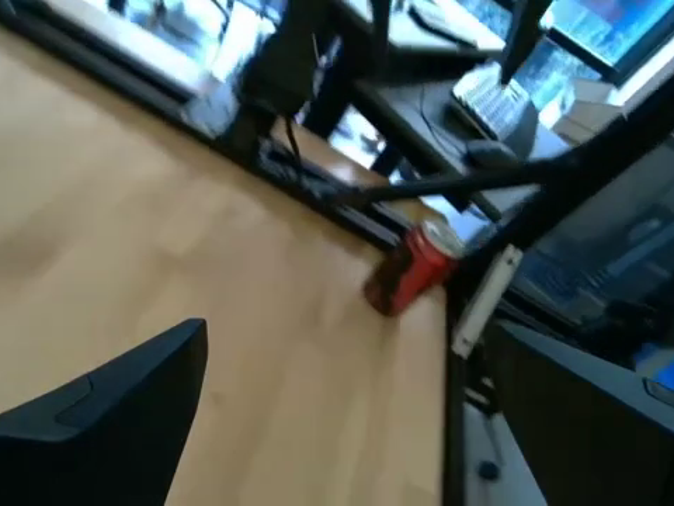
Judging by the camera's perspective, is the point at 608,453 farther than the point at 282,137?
No

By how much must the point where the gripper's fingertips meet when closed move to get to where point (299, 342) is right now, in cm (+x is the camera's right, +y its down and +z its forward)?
(-4.2, 7.3, 36.5)

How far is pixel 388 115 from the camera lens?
0.816 meters

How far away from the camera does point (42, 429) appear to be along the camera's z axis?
0.055 m

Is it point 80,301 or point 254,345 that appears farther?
point 254,345

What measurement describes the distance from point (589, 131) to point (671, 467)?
326.7 cm

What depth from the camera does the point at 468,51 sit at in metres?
1.025

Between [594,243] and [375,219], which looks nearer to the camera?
[375,219]

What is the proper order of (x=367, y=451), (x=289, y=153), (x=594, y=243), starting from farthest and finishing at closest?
(x=594, y=243) → (x=289, y=153) → (x=367, y=451)

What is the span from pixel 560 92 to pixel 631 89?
401 mm

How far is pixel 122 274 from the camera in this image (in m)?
0.416

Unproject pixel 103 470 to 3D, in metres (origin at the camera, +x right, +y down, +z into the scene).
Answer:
(-0.033, 0.030, 0.061)

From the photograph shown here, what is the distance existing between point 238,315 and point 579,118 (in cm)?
304.1

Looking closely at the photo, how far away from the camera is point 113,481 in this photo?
63mm

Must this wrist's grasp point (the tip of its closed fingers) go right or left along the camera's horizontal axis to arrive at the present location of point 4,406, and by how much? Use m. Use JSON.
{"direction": "left", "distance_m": 0.239}

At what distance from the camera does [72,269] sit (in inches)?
15.48

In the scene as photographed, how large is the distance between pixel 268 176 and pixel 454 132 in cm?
42.0

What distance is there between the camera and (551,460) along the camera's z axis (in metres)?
0.085

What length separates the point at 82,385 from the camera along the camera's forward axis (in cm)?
6.8

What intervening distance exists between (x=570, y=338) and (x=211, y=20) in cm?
284.1

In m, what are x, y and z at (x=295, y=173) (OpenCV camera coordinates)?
(-0.058, -0.109, 0.624)

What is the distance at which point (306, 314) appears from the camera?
504 millimetres

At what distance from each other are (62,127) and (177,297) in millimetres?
248

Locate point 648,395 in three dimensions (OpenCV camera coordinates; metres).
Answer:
(0.046, 0.021, 0.070)

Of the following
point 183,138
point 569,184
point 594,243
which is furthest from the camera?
point 594,243

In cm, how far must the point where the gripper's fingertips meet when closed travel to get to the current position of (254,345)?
35.2

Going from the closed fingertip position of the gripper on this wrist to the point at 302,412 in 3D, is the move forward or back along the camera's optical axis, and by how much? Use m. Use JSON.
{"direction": "forward", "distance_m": 0.316}
